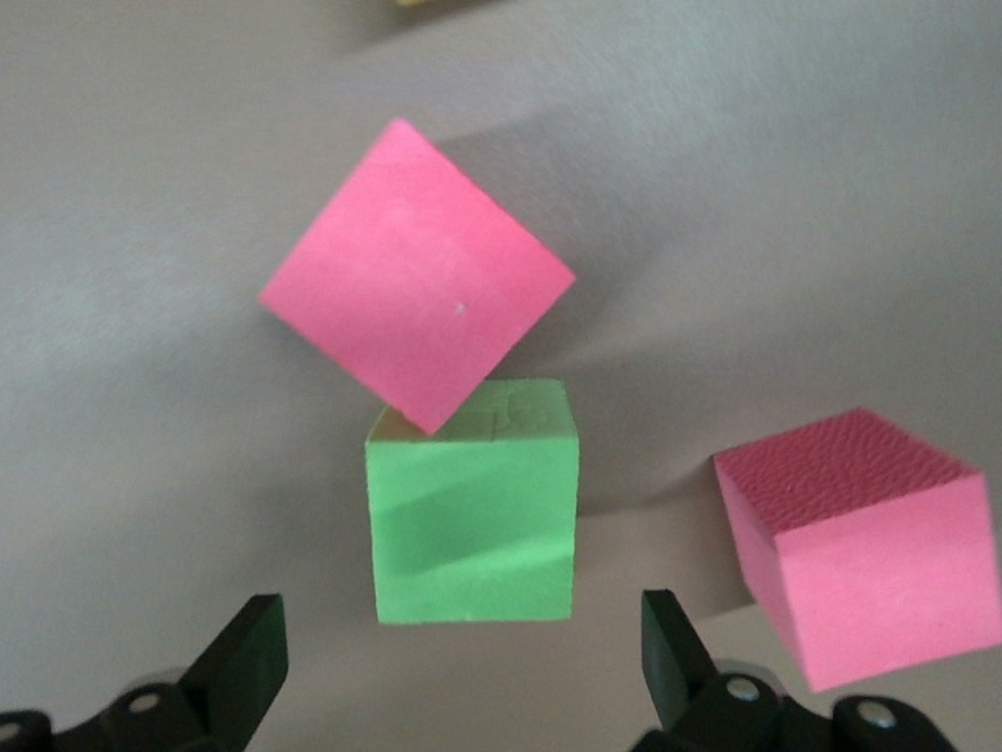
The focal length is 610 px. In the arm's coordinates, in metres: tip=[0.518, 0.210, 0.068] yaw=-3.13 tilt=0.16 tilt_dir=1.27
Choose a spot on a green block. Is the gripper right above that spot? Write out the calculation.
Green block: at (475, 500)
Where the gripper would land: (469, 568)
Error right in the picture ≈ 0.002 m
Error up in the picture ≈ 0.022 m
Picture right, in the arm's axes = (cos(yaw), sin(yaw)) = (cos(-3.13), sin(-3.13)) = (-1.000, -0.012)
Picture up, in the arm's axes = (-sin(yaw), cos(yaw)) = (0.012, -1.000)
Move = error right × picture right + error up × picture up = 0.002 × (-1.000, -0.012) + 0.022 × (0.012, -1.000) = (-0.002, -0.022) m
Target = tip + move = (0.518, 0.210) + (-0.002, -0.022) = (0.516, 0.188) m
Distance to move = √((-0.002)² + (-0.022)²) = 0.022 m
Lined up (within 0.02 m)? 0.022 ≥ 0.02, so no
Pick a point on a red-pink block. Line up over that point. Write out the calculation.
Red-pink block: at (861, 525)
Where the gripper would land: (469, 568)
Error right in the picture ≈ 0.113 m
Error up in the picture ≈ 0.013 m
Picture right, in the arm's axes = (cos(yaw), sin(yaw)) = (cos(-3.13), sin(-3.13)) = (-1.000, -0.012)
Picture up, in the arm's axes = (-sin(yaw), cos(yaw)) = (0.012, -1.000)
Move = error right × picture right + error up × picture up = 0.113 × (-1.000, -0.012) + 0.013 × (0.012, -1.000) = (-0.113, -0.014) m
Target = tip + move = (0.518, 0.210) + (-0.113, -0.014) = (0.405, 0.196) m
Distance to move = √((-0.113)² + (-0.014)²) = 0.114 m
Lined up before the move (within 0.02 m)? 0.114 ≥ 0.02, so no
